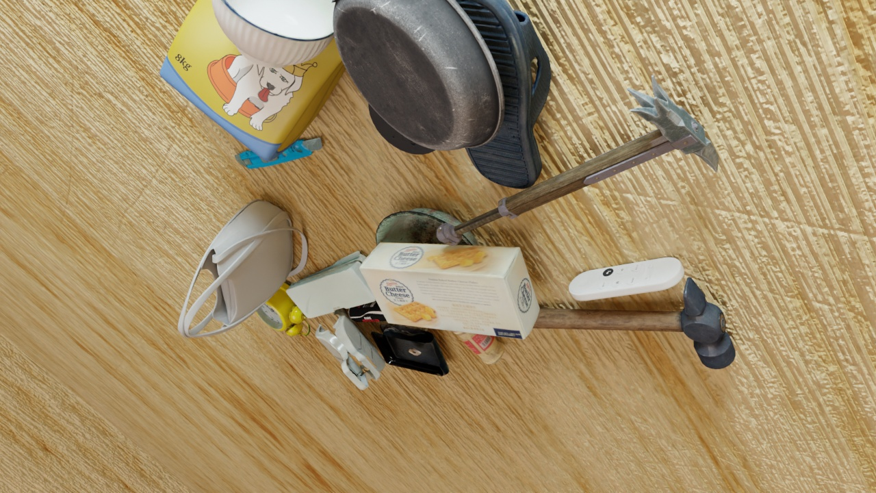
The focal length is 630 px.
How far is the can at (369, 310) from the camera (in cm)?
100.3
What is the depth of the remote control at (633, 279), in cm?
71.4
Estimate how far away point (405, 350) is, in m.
0.996
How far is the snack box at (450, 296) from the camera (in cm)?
78.7
